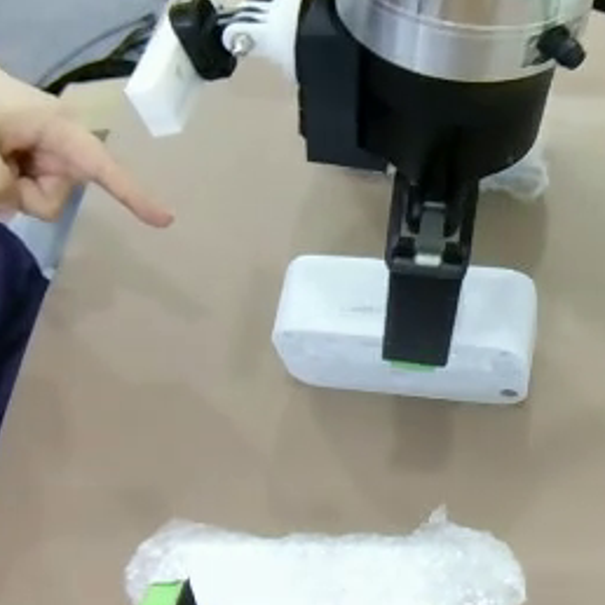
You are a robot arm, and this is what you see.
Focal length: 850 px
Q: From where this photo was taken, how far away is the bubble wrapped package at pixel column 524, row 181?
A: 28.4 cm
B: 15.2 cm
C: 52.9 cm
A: C
